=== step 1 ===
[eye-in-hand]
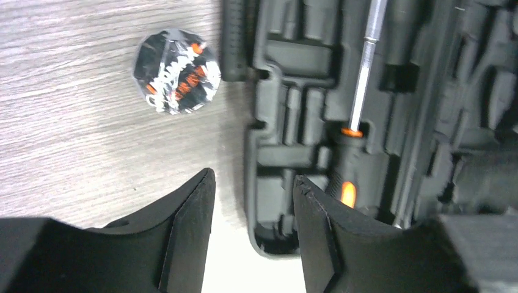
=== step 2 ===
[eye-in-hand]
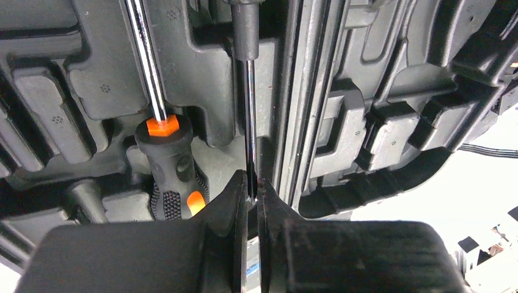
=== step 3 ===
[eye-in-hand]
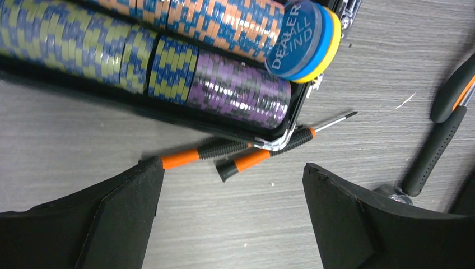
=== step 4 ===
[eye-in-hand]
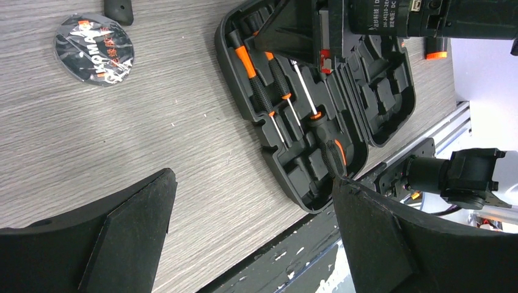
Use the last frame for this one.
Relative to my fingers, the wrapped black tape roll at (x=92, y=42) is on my left.
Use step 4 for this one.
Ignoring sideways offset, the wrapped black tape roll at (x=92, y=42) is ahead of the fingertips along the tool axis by 10.8 centimetres.
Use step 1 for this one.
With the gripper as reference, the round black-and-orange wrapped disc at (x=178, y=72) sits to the left.
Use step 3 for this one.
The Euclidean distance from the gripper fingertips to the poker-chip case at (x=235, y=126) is 3.8 centimetres.
